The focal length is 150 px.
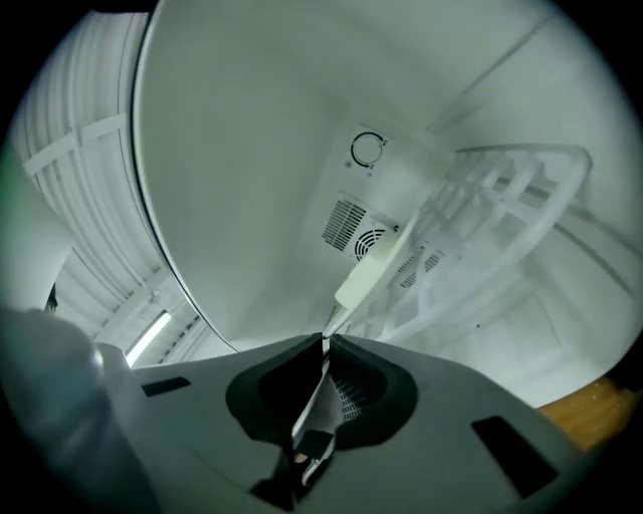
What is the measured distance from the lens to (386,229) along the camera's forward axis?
224mm

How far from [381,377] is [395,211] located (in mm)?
210

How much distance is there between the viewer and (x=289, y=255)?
0.321 meters

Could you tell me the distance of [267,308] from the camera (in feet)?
0.956

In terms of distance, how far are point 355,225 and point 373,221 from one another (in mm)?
30

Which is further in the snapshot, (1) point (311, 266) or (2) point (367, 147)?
(1) point (311, 266)

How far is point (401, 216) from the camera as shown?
20.4 centimetres

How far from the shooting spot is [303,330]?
0.294m

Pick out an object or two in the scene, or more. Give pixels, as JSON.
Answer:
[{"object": "plate", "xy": [375, 268]}]

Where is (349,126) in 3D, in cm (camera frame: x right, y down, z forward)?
(3.5, -17.6, 15.9)

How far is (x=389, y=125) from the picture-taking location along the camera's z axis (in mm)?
141

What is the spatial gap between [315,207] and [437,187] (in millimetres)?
186

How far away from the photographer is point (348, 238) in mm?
259

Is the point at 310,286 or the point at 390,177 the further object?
the point at 310,286

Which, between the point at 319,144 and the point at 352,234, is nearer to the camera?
the point at 319,144

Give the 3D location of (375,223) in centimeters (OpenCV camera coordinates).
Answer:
(8.3, -5.8, 22.5)

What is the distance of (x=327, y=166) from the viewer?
7.90 inches

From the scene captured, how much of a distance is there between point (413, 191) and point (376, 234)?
0.086 m
